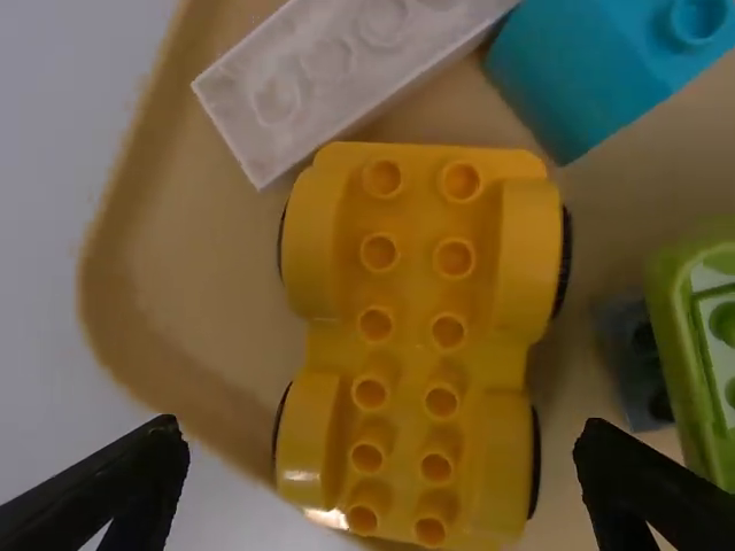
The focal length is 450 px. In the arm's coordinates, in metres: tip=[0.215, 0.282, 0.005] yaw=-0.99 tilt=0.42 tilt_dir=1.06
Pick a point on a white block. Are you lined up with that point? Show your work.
White block: at (317, 69)
Going straight down, the gripper lands at: (388, 423)
Error right in the image ≈ -0.018 m
Error up in the image ≈ 0.084 m
Image right, in the arm's axes = (cos(yaw), sin(yaw)) = (cos(-0.99), sin(-0.99)) = (0.549, -0.836)
Image up, in the arm's axes = (-sin(yaw), cos(yaw)) = (0.836, 0.549)
Move = error right × image right + error up × image up = -0.018 × (0.549, -0.836) + 0.084 × (0.836, 0.549) = (0.060, 0.061) m
New position = tip + move = (0.215, 0.282) + (0.060, 0.061) = (0.275, 0.343) m
Length of the move = √(0.060² + 0.061²) = 0.086 m
Lined up (within 0.02 m)? 0.086 ≥ 0.02, so no
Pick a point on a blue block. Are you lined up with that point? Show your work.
Blue block: at (580, 68)
Going straight down, the gripper lands at: (388, 423)
Error right in the image ≈ 0.040 m
Error up in the image ≈ 0.076 m
Image right, in the arm's axes = (cos(yaw), sin(yaw)) = (cos(-0.99), sin(-0.99)) = (0.549, -0.836)
Image up, in the arm's axes = (-sin(yaw), cos(yaw)) = (0.836, 0.549)
Move = error right × image right + error up × image up = 0.040 × (0.549, -0.836) + 0.076 × (0.836, 0.549) = (0.085, 0.008) m
New position = tip + move = (0.215, 0.282) + (0.085, 0.008) = (0.300, 0.290) m
Length of the move = √(0.085² + 0.008²) = 0.085 m
Lined up (within 0.02 m)? 0.085 ≥ 0.02, so no
